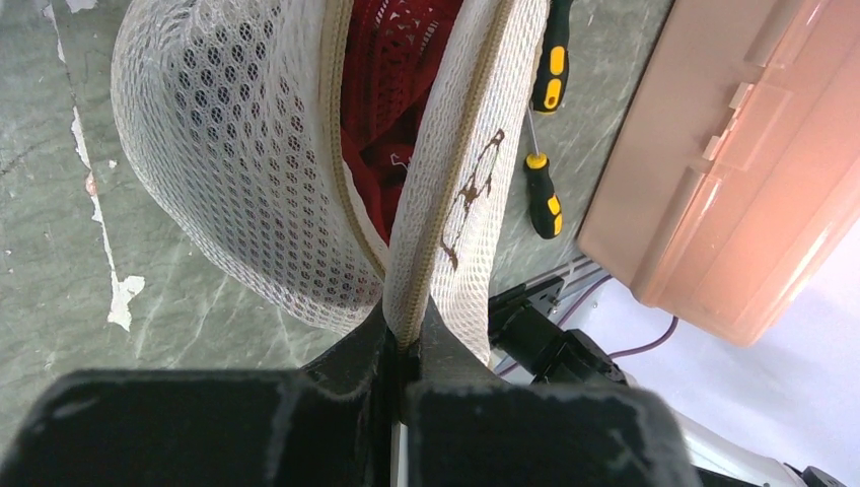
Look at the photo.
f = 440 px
The distance separating the laundry bag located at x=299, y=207 from the fingertips is 1.9 inches.
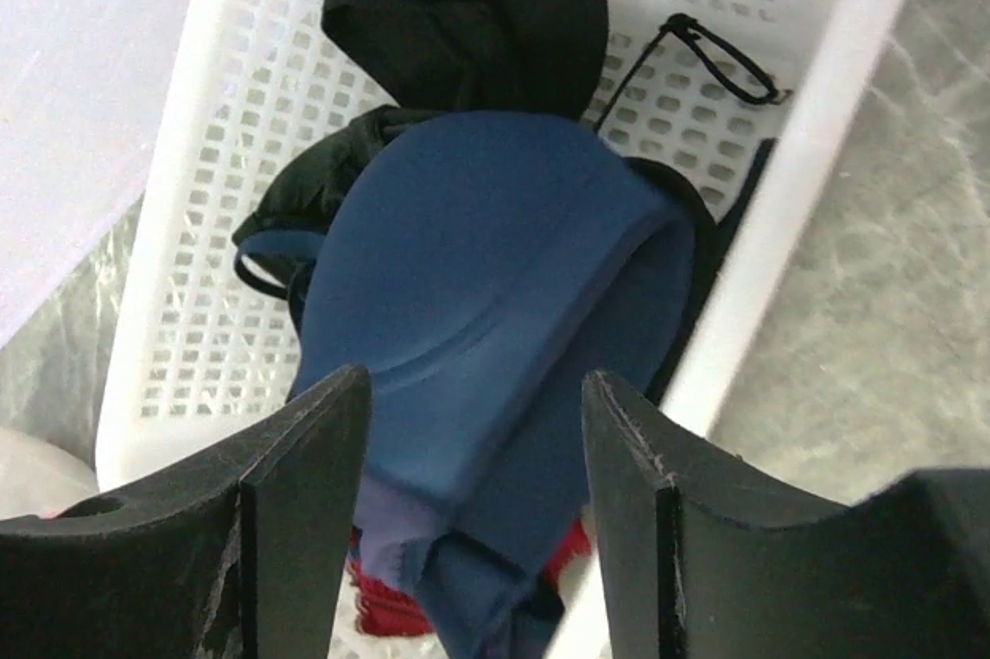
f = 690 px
The distance separating the blue fabric located at x=501, y=277 from the fingertips is 2.5 inches.
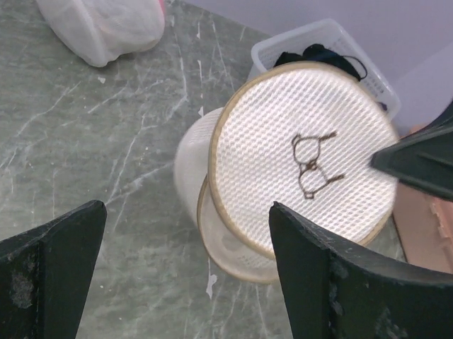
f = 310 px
The distance separating the bag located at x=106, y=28 from the fingertips is 13.7 inches.
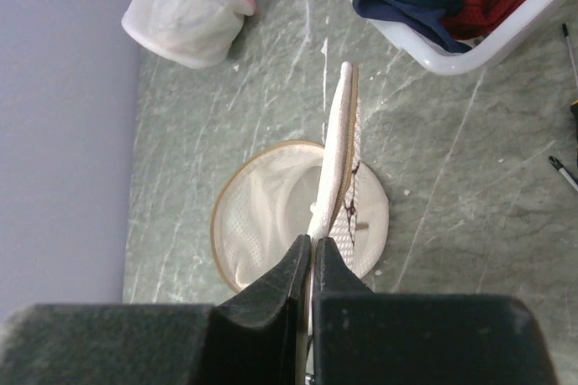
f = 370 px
The distance separating the thin metal rod located at x=565, y=29 from the fingertips is 12.5 inches.
